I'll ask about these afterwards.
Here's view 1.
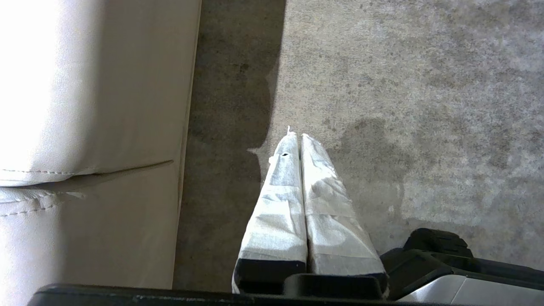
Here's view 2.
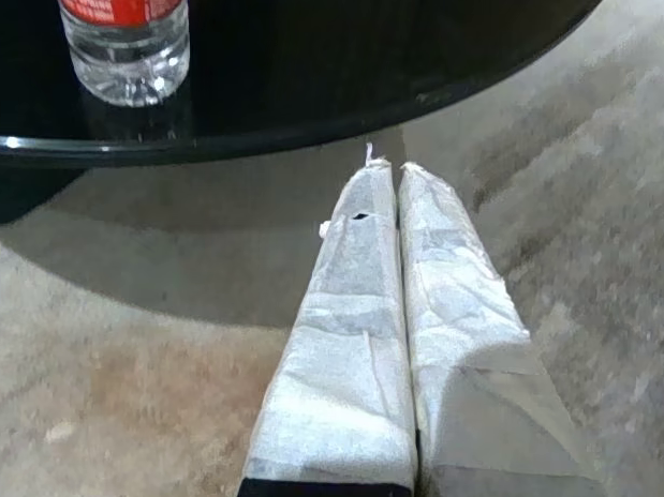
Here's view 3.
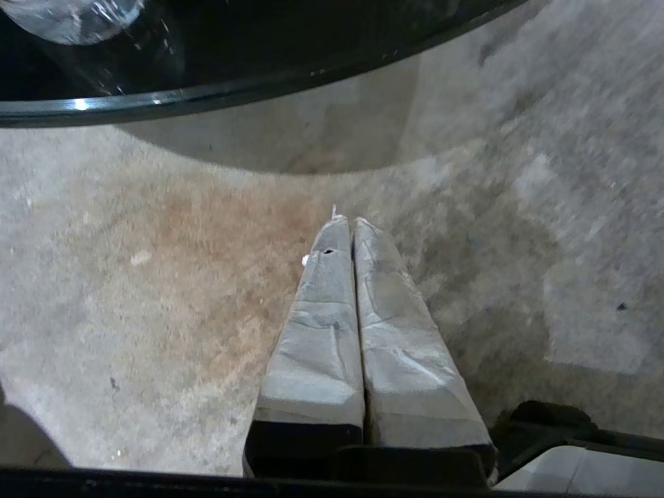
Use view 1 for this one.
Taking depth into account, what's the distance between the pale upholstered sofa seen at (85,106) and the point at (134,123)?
6.3 cm

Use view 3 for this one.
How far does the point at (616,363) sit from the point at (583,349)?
5.1 cm

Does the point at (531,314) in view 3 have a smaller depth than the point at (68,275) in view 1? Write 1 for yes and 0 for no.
0

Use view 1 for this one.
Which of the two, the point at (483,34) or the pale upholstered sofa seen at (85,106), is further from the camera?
the point at (483,34)

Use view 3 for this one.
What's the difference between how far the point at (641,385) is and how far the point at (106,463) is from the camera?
9.4 cm

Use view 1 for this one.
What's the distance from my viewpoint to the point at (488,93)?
56.9 cm

